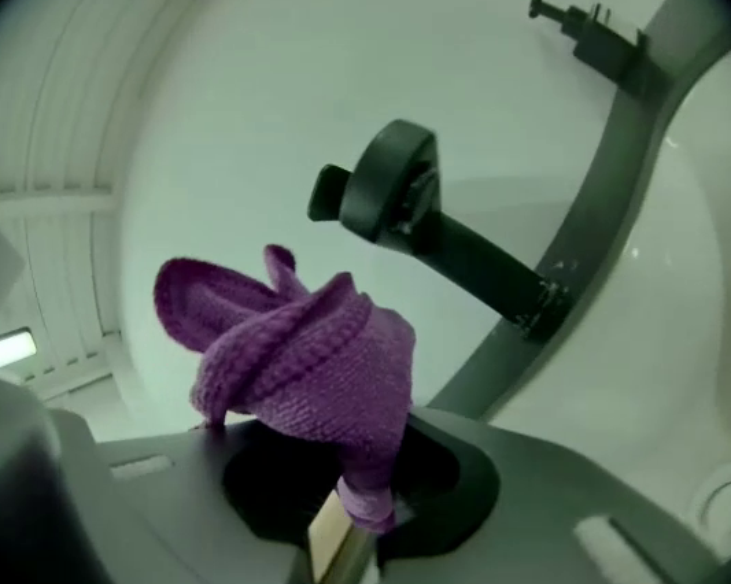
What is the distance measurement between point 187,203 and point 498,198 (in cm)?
63.4

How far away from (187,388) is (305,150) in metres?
0.87

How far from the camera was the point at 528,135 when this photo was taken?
0.15m

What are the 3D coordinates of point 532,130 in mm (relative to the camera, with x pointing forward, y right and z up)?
(151, 177, 173)

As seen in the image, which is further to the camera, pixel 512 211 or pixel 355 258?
pixel 355 258

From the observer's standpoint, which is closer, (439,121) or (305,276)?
(439,121)

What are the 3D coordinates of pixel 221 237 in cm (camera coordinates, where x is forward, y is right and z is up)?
(35.7, -28.5, 10.8)

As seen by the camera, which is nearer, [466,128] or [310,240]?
[466,128]

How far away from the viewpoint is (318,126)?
0.24 metres

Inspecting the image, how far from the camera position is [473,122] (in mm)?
176

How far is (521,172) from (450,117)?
0.10 meters

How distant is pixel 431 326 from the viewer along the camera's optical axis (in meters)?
0.23

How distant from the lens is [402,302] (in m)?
0.24

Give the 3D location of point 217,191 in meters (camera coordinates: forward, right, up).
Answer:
(0.345, -0.300, 0.205)

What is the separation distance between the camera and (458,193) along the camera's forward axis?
20.4 centimetres

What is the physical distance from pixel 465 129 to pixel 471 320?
0.21 meters

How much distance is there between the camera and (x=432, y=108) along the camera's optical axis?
18.7 cm

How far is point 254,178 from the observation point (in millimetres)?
301

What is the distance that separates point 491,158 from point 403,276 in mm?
166

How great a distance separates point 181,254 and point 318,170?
0.47 metres

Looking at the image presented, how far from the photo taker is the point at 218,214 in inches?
13.85
